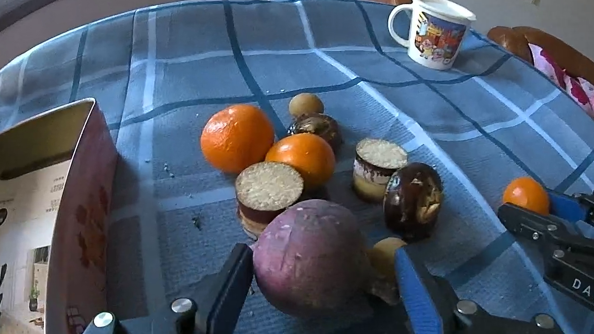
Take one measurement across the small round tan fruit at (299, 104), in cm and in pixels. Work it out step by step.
Actual span ≈ 2.6 cm
Edge pixels: (288, 107), (321, 101)
Span in the image = sqrt((321 - 288)^2 + (107 - 101)^2) = 34 px
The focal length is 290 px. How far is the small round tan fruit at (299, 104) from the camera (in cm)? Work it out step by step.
Depth = focal length * actual span / span in the image = 290 * 2.6 / 34 = 22.2 cm
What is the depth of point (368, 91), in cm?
26.4
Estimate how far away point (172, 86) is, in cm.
23.5
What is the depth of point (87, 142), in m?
0.123
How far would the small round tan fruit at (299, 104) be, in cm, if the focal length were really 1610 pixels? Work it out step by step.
Depth = focal length * actual span / span in the image = 1610 * 2.6 / 34 = 123.1 cm
